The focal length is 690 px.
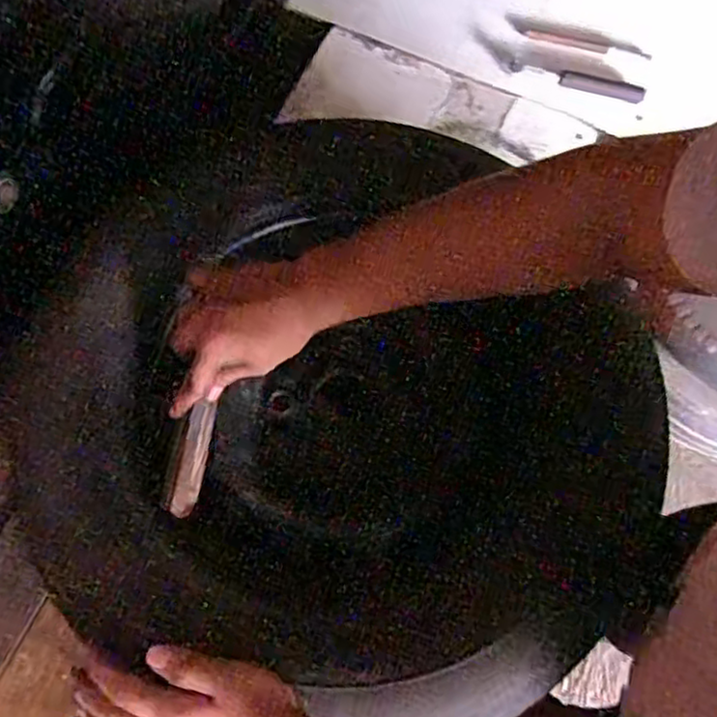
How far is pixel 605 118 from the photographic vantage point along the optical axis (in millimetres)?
856

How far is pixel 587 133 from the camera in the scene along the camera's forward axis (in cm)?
83.9

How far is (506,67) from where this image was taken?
0.865 meters

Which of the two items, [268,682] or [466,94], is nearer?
[268,682]

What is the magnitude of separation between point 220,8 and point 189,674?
703 mm

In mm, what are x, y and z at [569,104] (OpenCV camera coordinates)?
(259, -312, 853)

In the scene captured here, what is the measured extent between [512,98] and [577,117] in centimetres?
8.2

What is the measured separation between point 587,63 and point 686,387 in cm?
61.0

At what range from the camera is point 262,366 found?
20.71 inches

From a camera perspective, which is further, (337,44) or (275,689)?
(337,44)

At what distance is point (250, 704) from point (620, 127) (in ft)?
2.509

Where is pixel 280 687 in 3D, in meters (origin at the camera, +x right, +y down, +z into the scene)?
(-0.052, 0.220, 0.464)

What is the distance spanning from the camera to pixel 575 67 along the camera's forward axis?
0.873 metres

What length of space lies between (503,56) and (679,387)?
66.8 centimetres

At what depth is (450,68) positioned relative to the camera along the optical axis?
86.5 cm

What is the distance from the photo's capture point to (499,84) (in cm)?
86.3

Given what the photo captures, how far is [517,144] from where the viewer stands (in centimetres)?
83.2

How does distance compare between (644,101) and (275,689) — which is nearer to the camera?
(275,689)

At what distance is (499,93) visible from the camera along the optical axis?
859mm

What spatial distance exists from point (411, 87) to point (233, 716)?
71.4cm

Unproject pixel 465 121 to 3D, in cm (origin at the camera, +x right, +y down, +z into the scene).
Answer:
(12.9, -28.6, 83.6)
